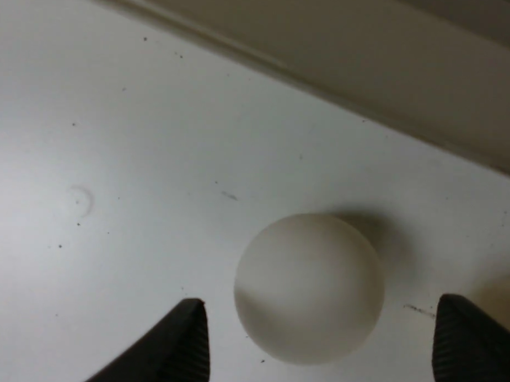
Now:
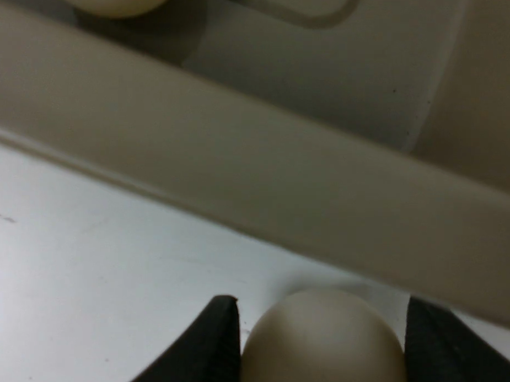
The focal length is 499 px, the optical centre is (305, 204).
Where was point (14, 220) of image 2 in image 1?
[234, 195]
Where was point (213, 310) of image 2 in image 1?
on the gripper
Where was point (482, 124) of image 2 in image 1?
out of view
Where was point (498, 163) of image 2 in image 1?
out of view
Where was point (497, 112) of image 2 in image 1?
out of view
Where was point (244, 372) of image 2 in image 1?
on the gripper
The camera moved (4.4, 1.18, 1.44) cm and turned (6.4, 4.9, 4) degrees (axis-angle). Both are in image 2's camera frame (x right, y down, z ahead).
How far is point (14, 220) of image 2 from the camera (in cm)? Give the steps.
In image 1: (234, 195)
Lens distortion: small
With the camera's turn undone = (234, 195) rotated by (-6.4, -4.9, -4) degrees = (191, 258)
Disparity in x = 191 - 14 = 177 px
Pixels from centre = 191 - 305 = -114 px
Depth = (focal length * move right - pixels from centre * move ahead) / disparity = (499 * 4.4 - (-114) * 1.44) / 177 = (2195.6 - (-164.16)) / 177 = 2359.76 / 177 = 13.3 cm
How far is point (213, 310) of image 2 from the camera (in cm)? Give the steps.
In image 1: it moves with the camera, so can't triangulate
Estimated depth ≈ 10.6 cm
